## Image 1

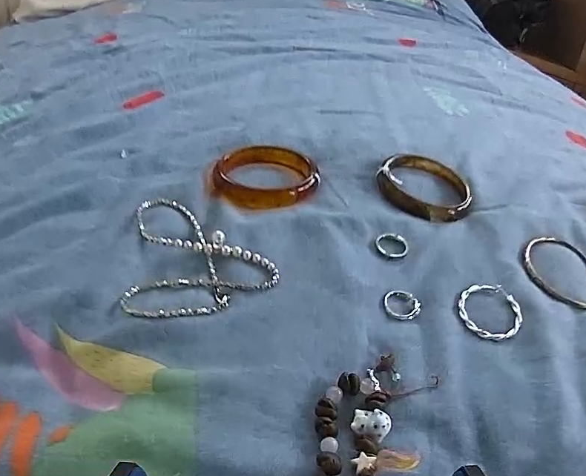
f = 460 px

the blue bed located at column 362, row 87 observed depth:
521 mm
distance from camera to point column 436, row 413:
196 mm
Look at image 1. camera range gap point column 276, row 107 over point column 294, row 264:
176 mm
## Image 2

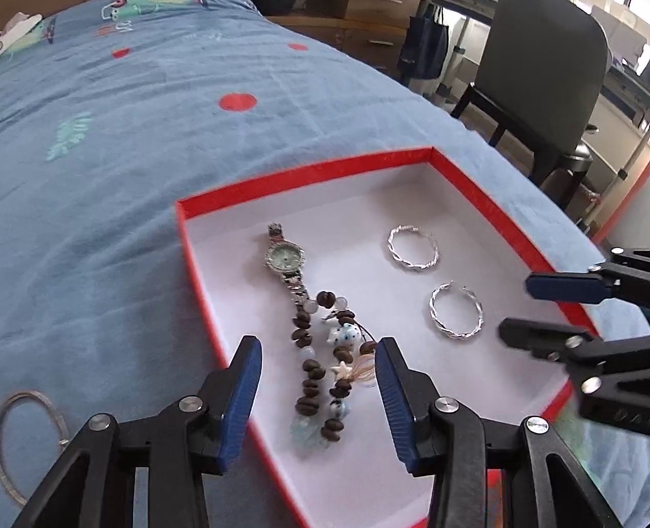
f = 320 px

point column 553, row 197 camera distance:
1044 mm
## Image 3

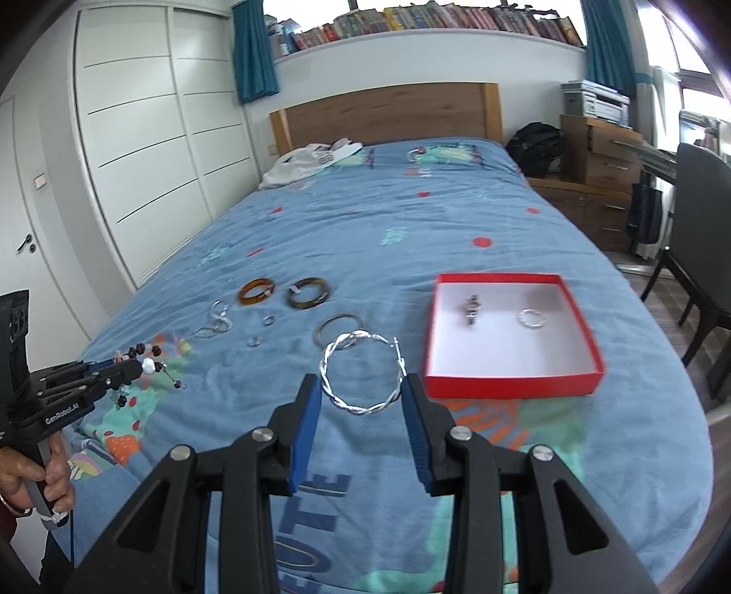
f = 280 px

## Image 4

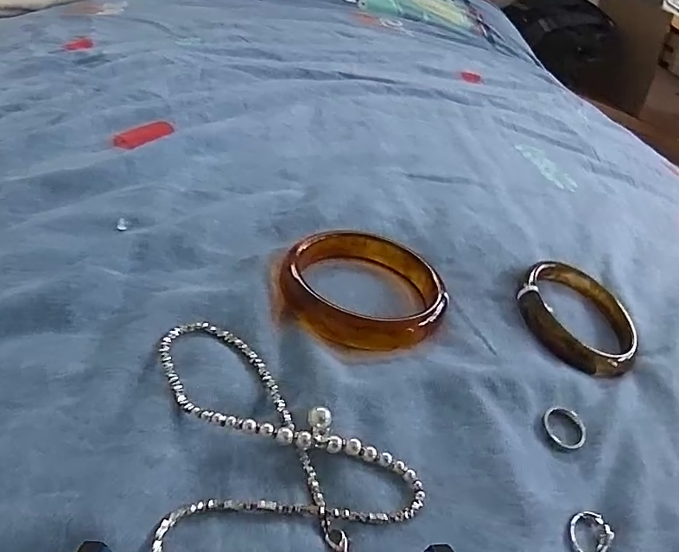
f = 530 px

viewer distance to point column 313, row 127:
399 mm
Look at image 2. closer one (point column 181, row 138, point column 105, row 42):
point column 181, row 138
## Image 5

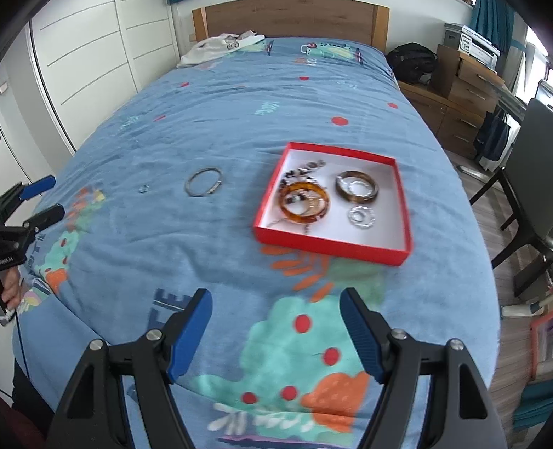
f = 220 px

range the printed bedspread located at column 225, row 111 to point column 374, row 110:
439 mm
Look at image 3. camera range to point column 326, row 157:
1367 mm
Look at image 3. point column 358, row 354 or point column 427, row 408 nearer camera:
point column 427, row 408
